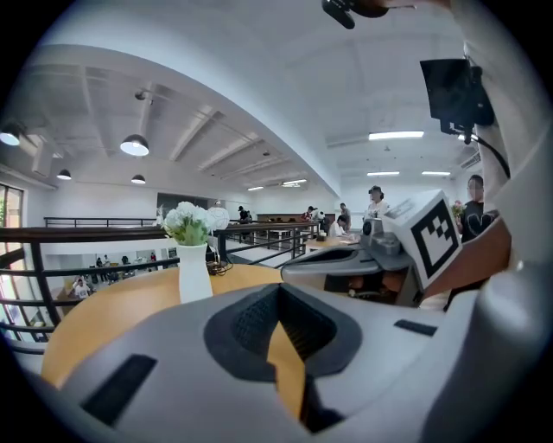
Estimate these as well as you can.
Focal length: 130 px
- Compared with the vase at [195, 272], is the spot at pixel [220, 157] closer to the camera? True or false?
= false
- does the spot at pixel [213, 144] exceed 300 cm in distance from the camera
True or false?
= true
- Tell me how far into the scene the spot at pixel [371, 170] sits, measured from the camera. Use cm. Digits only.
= 460
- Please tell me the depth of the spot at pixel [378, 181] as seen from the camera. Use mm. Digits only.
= 4817
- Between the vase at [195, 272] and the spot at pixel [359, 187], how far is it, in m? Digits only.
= 6.59
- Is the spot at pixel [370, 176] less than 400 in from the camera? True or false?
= true
